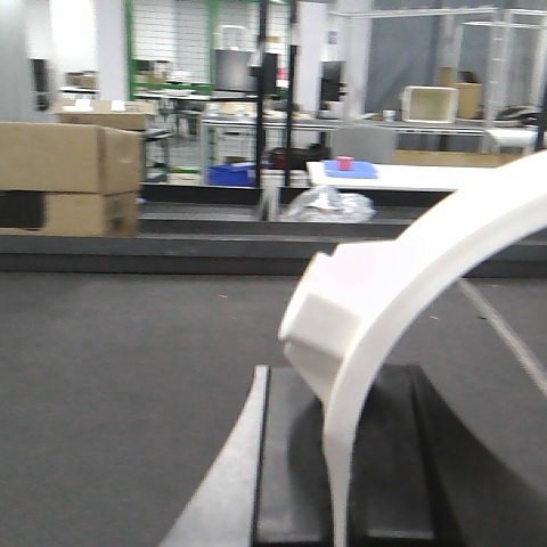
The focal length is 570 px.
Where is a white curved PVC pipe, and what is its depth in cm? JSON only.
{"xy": [356, 299], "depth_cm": 8.5}
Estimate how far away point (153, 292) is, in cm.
104.6
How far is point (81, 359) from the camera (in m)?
0.815
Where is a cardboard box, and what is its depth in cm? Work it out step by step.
Pixel: (16, 156)
Edge pixels: (55, 192), (58, 125)
Apparent size = sqrt((58 - 55)**2 + (192 - 125)**2) = 67 px
Real size ~ 12.4 cm
Depth = focal length * real size / apparent size = 570 * 12.4 / 67 = 105.5 cm
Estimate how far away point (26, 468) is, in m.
0.601
